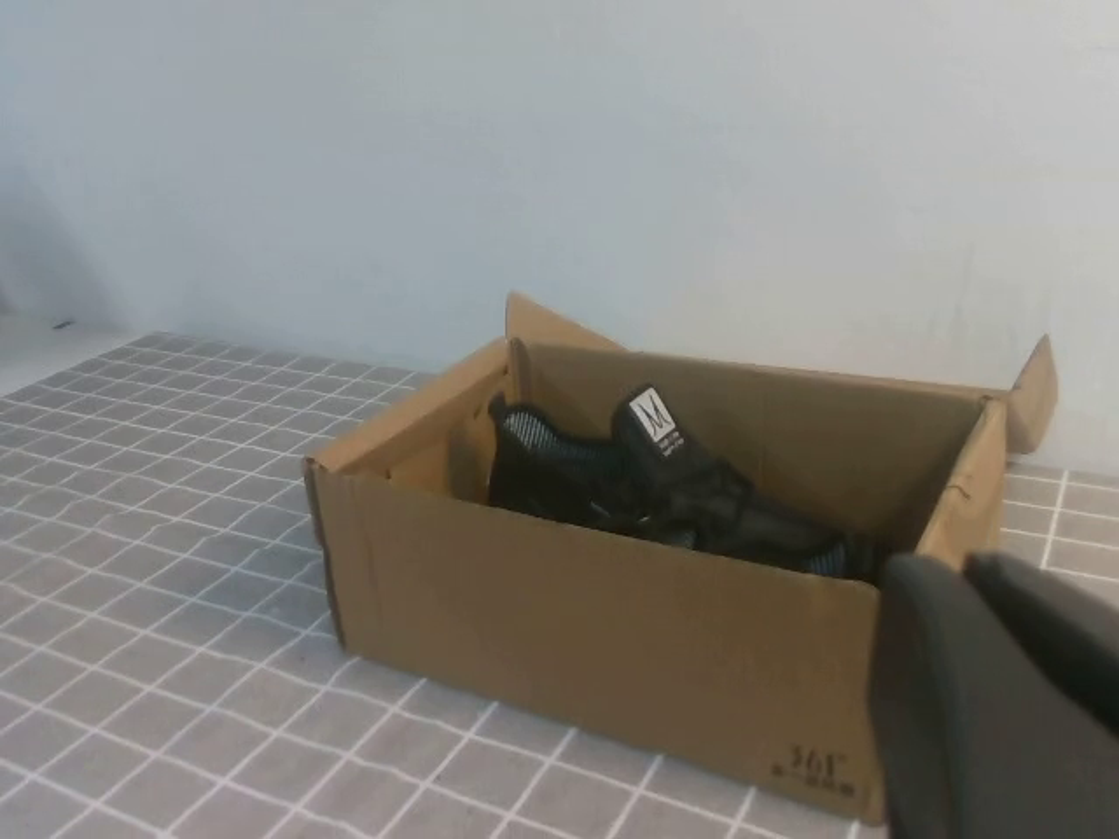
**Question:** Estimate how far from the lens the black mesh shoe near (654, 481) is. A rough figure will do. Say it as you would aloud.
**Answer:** sixty centimetres

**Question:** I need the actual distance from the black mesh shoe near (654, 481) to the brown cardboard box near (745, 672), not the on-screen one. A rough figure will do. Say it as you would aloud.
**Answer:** sixteen centimetres

